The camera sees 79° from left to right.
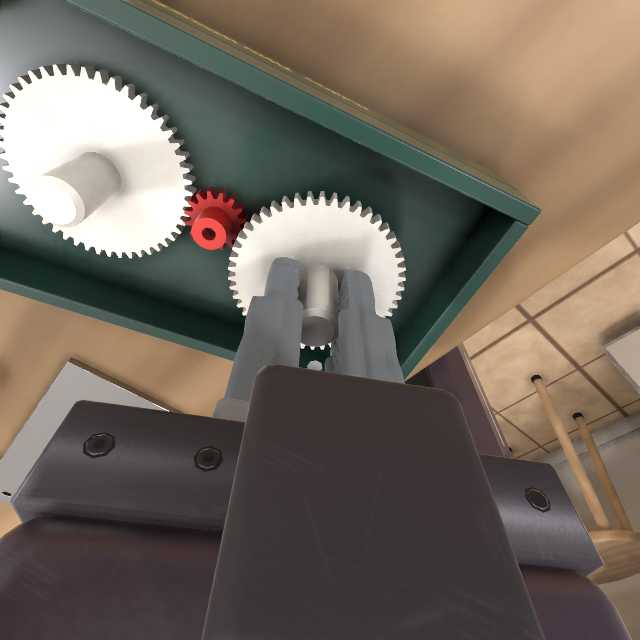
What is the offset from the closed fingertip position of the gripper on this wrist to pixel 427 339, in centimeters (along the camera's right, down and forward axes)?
(5.3, 2.0, 2.8)

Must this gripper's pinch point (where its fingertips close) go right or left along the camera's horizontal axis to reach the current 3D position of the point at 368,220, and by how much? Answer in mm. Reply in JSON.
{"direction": "right", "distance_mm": 20}

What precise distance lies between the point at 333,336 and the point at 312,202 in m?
0.050

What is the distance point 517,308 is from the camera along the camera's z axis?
125.8cm

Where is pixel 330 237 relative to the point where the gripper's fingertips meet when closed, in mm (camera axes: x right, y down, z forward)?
(6, -21, -7)

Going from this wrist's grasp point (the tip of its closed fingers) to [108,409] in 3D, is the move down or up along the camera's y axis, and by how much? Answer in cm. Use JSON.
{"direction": "down", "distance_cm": 2.7}

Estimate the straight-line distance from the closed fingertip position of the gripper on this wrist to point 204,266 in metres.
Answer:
0.064

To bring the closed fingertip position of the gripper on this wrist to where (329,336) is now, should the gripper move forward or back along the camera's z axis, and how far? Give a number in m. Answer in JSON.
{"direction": "back", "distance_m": 0.018}

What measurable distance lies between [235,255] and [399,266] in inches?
2.65

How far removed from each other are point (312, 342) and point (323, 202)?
52 millimetres

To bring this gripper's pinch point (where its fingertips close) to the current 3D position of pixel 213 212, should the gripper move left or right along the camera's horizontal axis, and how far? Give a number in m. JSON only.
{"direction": "left", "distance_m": 0.042}

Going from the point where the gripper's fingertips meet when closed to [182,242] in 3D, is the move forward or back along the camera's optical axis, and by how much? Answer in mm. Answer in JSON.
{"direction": "forward", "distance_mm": 22}

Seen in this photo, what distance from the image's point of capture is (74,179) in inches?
5.16

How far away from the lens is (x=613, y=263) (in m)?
1.155

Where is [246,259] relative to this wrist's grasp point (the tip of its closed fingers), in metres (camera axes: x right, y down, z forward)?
(-0.028, -0.014, -0.001)

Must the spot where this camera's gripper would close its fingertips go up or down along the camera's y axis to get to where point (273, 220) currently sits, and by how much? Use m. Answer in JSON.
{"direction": "up", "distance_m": 0.027}

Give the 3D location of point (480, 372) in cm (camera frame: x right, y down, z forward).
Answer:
(59.6, 19.5, 143.5)

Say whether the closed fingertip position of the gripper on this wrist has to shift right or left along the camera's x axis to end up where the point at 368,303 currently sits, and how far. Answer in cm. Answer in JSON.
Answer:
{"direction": "right", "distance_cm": 1.8}

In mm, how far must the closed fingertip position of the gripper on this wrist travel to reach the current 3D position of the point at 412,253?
55

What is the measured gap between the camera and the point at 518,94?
165mm
